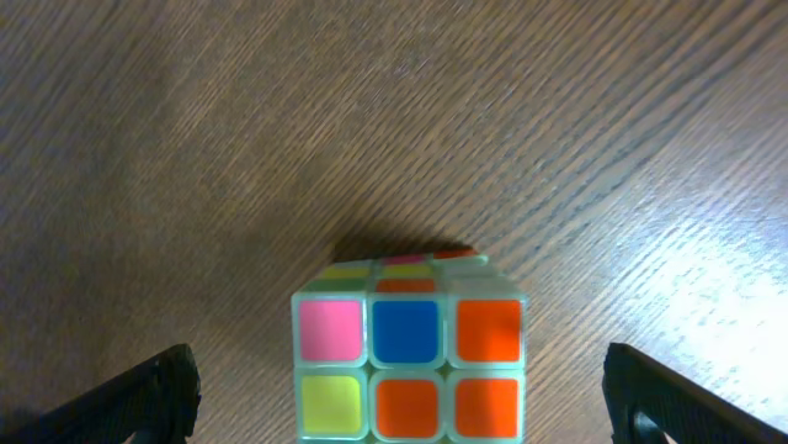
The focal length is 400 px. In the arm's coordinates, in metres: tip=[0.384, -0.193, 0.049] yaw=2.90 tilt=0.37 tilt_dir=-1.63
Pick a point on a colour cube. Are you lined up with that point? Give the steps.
Colour cube: pixel (409, 321)
Where the gripper would land: (389, 366)
Gap right in the picture ≈ 0.005 m
Gap up in the picture ≈ 0.012 m
Picture right, in the arm's axes = (cos(yaw), sin(yaw)) = (cos(2.90), sin(2.90)) = (-0.971, 0.239)
Picture up, in the arm's axes = (-sin(yaw), cos(yaw)) = (-0.239, -0.971)
Move = gap right × picture right + gap up × picture up = 0.005 × (-0.971, 0.239) + 0.012 × (-0.239, -0.971) = (-0.008, -0.010) m
New position = tip + move = (0.384, -0.193) + (-0.008, -0.010) = (0.376, -0.203) m
Distance to move = √((-0.008)² + (-0.010)²) = 0.013 m
Lined up (within 0.02 m)? 0.013 < 0.02, so yes
